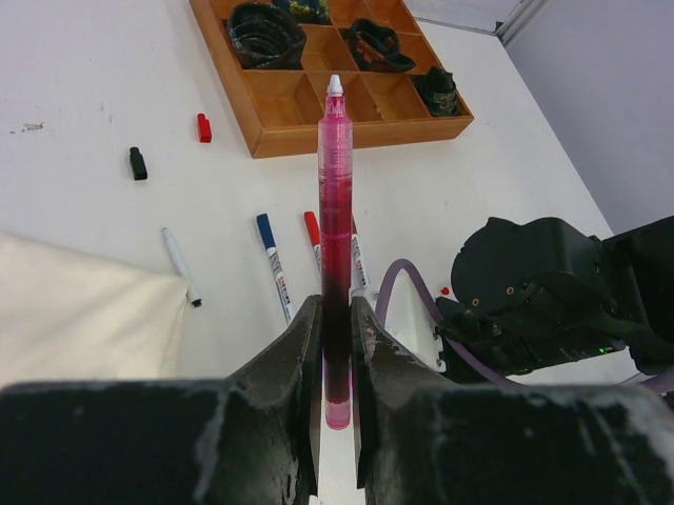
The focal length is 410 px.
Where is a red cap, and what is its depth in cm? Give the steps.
Pixel: (204, 126)
Opposite edges: (203, 113), (205, 143)
Apparent size = √((205 - 203)² + (143 - 113)²) = 30 px
Actual size ≈ 3.5 cm
Depth = focal length × actual size / apparent size = 410 × 3.5 / 30 = 47.8 cm
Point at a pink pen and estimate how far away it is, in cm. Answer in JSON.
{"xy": [337, 210], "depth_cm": 11.6}
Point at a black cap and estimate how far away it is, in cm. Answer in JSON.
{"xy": [137, 163], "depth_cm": 39.8}
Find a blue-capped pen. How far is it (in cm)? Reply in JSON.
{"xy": [274, 263], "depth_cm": 41.7}
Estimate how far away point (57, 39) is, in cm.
43.4
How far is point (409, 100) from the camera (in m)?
0.588
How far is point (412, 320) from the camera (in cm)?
31.8
